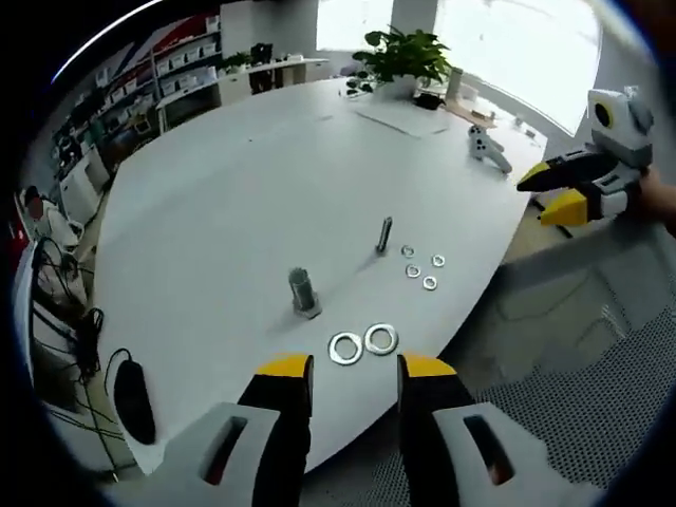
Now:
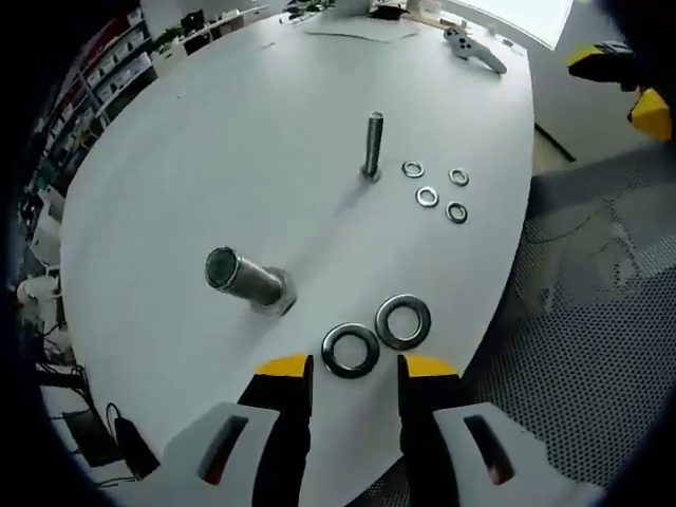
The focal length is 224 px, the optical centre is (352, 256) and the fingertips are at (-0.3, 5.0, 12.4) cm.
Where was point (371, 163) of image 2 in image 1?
[382, 244]
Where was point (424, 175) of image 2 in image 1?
[414, 257]
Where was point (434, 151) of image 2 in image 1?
[427, 239]
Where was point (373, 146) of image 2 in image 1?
[385, 234]
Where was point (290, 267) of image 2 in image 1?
[321, 294]
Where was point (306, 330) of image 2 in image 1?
[322, 331]
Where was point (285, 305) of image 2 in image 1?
[313, 313]
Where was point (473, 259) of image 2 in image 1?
[434, 313]
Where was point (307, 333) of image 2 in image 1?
[322, 333]
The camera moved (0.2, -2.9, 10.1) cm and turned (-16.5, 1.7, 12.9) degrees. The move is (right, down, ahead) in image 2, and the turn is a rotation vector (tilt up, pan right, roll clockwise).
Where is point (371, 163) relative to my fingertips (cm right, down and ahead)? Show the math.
In image 1: (382, 244)
Lens distortion: small
Corrected for the turn = (382, 244) rotated by (16.5, -1.7, -12.9) degrees = (366, 171)
Shift in y = 171 - 163 = 8 px, too small to triangulate
Depth ≈ 15.4 cm
Right of the camera ≈ 1.4 cm
Down from the camera ≈ -6.9 cm
From the fingertips = (right, down, depth) - fingertips = (1.4, -6.9, 15.4) - (-0.3, 5.0, 12.4) = (1.7, -11.9, 3.0) cm
Between the fingers? no
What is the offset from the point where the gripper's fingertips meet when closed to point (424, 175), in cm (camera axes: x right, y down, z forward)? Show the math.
In image 1: (414, 257)
Lens distortion: too large to triangulate
Depth ≈ 17.3 cm
Right of the camera ≈ 6.0 cm
Down from the camera ≈ -6.8 cm
From the fingertips = (right, down, depth) - fingertips = (6.0, -6.8, 17.3) - (-0.3, 5.0, 12.4) = (6.3, -11.8, 4.9) cm
Between the fingers? no
